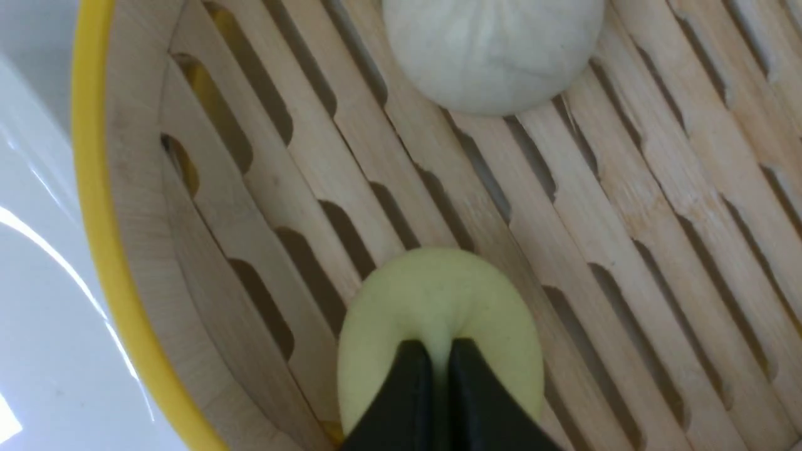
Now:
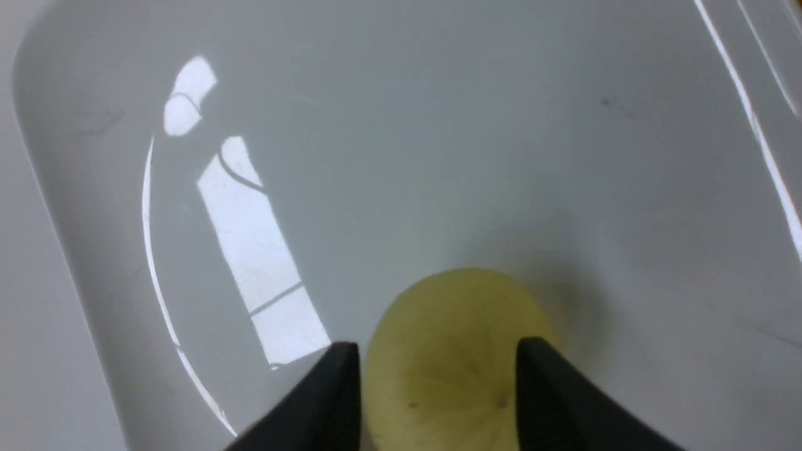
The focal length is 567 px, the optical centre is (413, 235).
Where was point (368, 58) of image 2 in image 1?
out of view
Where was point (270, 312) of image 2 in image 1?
out of view
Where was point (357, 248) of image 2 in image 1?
out of view
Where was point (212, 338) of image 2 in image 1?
out of view
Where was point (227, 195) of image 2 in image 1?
out of view
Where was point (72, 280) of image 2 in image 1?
out of view
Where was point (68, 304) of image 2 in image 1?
out of view
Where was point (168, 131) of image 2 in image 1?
out of view
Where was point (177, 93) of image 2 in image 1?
out of view
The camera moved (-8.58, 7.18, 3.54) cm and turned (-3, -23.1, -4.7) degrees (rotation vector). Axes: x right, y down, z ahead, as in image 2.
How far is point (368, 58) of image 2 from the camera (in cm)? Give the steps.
In image 1: out of view, so can't triangulate
Depth by eye ~ 19.3 cm
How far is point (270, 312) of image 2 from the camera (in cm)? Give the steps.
In image 1: out of view, so can't triangulate
Depth by eye ~ 20.6 cm
